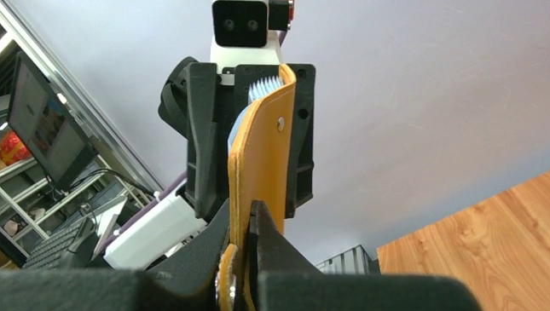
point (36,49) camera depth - 69.5 cm
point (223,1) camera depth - 26.5 cm
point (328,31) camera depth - 64.8 cm
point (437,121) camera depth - 68.0 cm
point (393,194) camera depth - 74.5 cm
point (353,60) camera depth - 65.9 cm
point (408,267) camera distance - 65.8 cm
